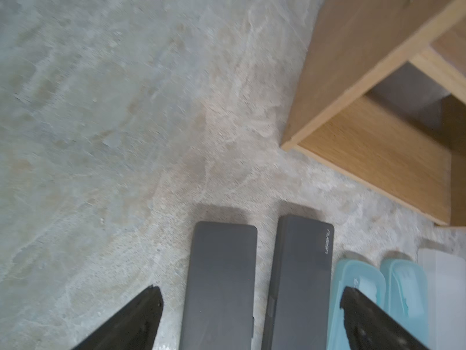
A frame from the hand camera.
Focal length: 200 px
Input: From the wrist camera view, how far is the branded matte black rectangular case located at (x=296, y=323) from the fingertips? Reply in plain English.
Output: Straight-line range from the fingertips to the branded matte black rectangular case located at (x=296, y=323): 15.8 cm.
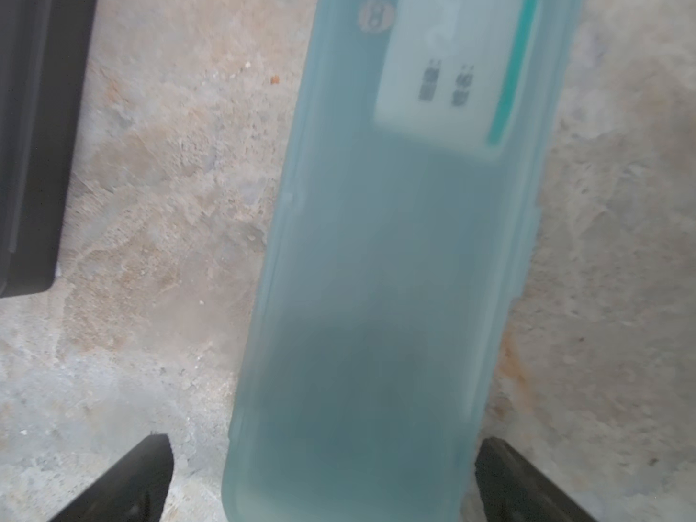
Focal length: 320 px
Input: From the wrist camera view, how far is the teal case located at (x=408, y=215) from the fingertips? Reply in plain English.
Output: Straight-line range from the fingertips to the teal case located at (x=408, y=215): 7.3 cm.
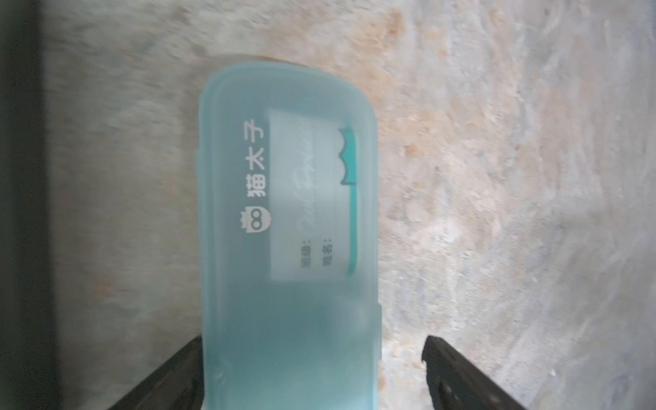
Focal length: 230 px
Input: From the wrist camera view, how far is the teal case located at (x=288, y=147) from the fingertips? Reply in plain English.
Output: Straight-line range from the fingertips to the teal case located at (x=288, y=147): 7.7 cm.
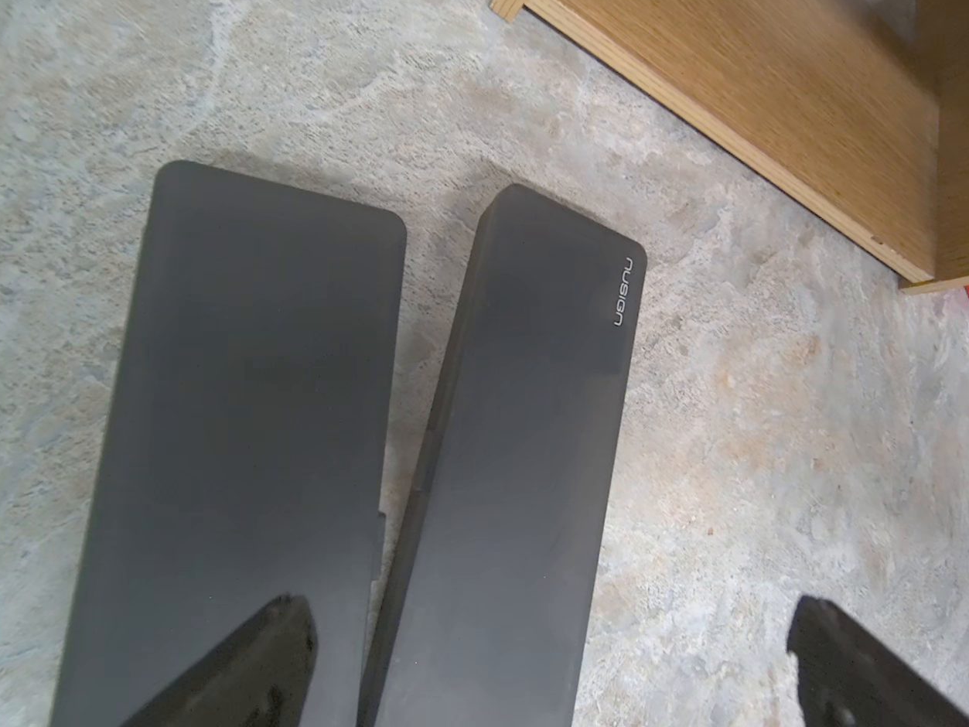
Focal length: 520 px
Input: From the wrist camera view, how far is the branded matte black rectangular case located at (x=242, y=459) from the fingertips? Reply in plain English.
Output: Straight-line range from the fingertips to the branded matte black rectangular case located at (x=242, y=459): 9.7 cm.
